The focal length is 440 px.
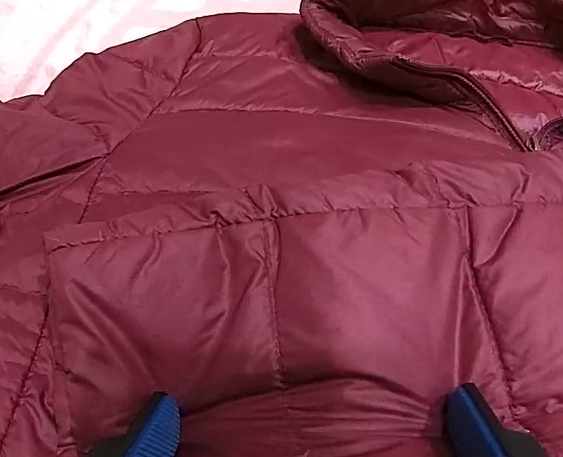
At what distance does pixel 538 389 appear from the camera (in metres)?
0.099

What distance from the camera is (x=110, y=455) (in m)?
0.077

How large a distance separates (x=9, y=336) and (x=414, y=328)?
12.8 centimetres

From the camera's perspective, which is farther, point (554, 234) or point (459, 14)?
point (459, 14)

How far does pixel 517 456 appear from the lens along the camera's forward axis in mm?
69

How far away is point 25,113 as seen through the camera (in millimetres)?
216

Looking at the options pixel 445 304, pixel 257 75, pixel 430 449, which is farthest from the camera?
pixel 257 75

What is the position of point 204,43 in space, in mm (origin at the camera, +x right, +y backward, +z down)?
(-47, -250, -113)

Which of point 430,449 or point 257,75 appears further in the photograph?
point 257,75

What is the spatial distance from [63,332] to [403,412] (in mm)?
99

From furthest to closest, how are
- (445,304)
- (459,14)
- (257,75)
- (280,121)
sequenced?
1. (459,14)
2. (257,75)
3. (280,121)
4. (445,304)

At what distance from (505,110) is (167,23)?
0.841 ft

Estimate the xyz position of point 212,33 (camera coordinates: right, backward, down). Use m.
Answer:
(-0.044, -0.258, -0.124)

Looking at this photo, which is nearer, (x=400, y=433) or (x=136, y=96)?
(x=400, y=433)

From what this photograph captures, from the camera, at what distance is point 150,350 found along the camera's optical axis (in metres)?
0.113

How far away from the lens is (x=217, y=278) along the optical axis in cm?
12.0

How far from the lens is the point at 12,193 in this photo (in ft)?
0.569

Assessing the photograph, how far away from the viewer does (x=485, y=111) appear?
202 mm

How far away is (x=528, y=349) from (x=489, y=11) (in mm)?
254

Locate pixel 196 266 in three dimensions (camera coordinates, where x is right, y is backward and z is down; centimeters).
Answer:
(-2.4, -12.2, 1.0)

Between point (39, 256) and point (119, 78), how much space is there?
130 millimetres

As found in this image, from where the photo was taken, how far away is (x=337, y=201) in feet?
0.438

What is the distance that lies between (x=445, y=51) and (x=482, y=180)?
0.518 feet
